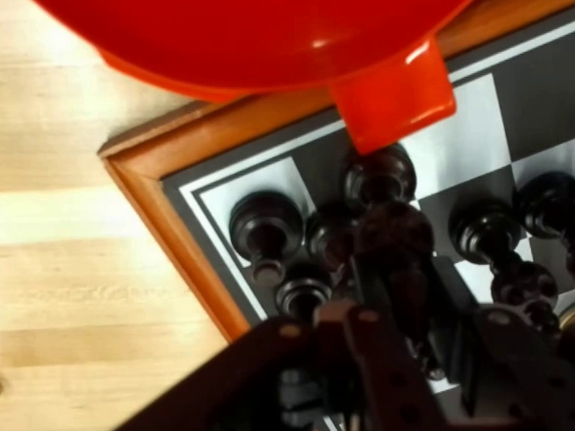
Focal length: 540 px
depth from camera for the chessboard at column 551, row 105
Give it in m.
0.199 meters
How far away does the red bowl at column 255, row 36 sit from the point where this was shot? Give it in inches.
5.6 inches
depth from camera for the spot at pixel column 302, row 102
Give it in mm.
198 millimeters
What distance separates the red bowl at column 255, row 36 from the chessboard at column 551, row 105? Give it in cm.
12.1 centimeters
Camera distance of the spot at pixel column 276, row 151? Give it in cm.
20.6 centimeters
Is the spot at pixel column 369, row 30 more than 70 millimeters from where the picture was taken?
yes
